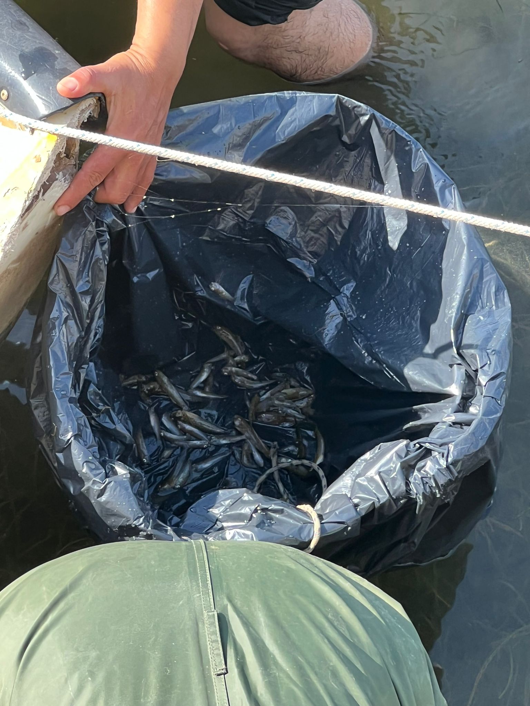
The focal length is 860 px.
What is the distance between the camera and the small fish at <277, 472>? 97 cm.
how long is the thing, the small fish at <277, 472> 6 cm.
